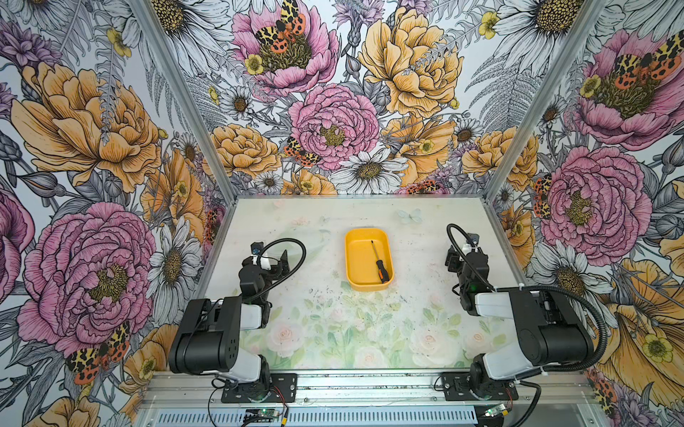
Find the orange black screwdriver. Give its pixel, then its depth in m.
(384, 278), 0.945 m
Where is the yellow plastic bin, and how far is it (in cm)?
(362, 271), 98.4 cm
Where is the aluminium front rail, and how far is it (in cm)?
(313, 388), 76.6 cm
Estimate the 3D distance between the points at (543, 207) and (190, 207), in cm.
124.0
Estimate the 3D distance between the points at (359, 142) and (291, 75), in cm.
33.8
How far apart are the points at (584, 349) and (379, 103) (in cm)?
85.5
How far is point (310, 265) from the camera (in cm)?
102.2
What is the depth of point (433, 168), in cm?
116.8
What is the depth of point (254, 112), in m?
0.97
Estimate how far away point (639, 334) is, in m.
0.64
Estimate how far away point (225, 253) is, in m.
1.06
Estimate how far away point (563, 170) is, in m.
0.85
